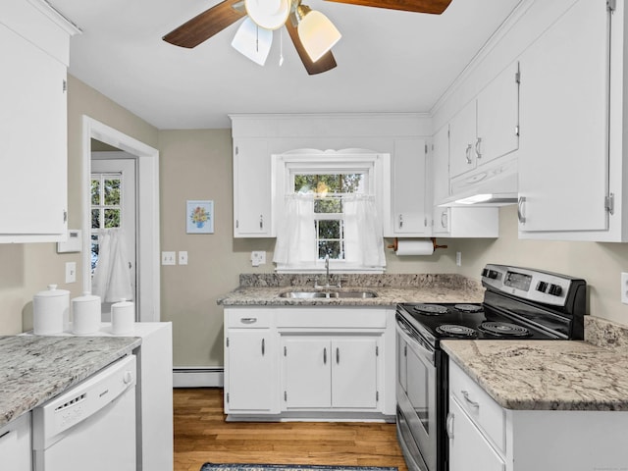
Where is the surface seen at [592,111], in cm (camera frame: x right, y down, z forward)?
(87, -39, 118)

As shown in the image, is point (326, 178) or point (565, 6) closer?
point (565, 6)

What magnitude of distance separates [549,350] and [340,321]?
140 centimetres

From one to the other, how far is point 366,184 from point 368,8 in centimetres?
181

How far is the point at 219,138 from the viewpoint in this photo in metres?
3.44

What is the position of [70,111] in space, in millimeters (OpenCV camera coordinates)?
(-1454, -740, 2258)

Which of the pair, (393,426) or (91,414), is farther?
(393,426)

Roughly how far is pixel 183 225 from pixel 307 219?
1.13m

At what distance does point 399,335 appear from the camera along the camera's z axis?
2.45 m

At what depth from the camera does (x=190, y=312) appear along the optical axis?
11.3 ft

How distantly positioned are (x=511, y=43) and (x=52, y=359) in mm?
2319

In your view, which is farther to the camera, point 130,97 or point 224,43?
point 130,97

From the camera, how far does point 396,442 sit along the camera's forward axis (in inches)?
96.8

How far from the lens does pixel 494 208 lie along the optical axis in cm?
259

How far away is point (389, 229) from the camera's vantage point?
313 centimetres

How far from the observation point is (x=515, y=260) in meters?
2.32

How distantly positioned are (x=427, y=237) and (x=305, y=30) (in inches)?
87.0

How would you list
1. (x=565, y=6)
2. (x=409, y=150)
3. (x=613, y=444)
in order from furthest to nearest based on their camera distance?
(x=409, y=150) → (x=565, y=6) → (x=613, y=444)

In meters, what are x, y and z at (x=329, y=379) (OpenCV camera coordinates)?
(0.11, 1.02, 2.68)

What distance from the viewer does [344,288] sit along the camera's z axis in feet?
10.4

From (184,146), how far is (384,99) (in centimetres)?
184

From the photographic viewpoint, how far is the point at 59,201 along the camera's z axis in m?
1.72

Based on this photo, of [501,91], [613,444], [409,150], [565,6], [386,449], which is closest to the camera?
[613,444]
